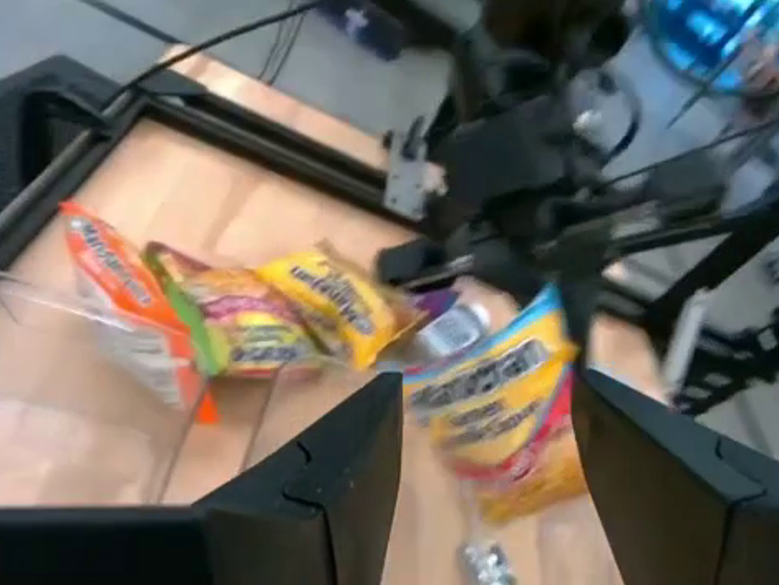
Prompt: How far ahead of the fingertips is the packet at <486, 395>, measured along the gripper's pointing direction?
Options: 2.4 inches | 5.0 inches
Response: 5.0 inches

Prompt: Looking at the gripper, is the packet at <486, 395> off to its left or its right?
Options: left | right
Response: right

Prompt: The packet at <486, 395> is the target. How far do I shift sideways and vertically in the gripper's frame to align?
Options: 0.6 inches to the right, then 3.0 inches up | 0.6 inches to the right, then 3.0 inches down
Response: 0.6 inches to the right, then 3.0 inches down

